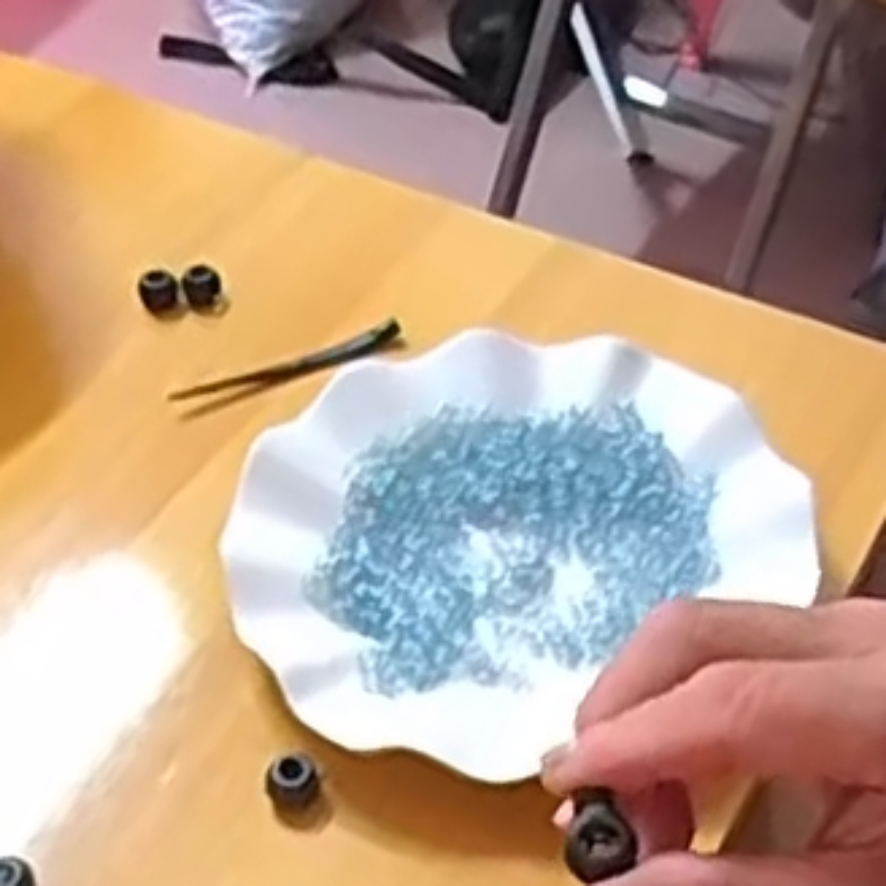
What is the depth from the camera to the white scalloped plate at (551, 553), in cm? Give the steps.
Opposite edges: (218, 549), (821, 549)
Real size across the view ~ 19.8 cm
Size in pixels = 821 - 218 = 603 px
Focal length ~ 1560 px
Depth = focal length * real size / size in pixels = 1560 * 19.8 / 603 = 51.2 cm
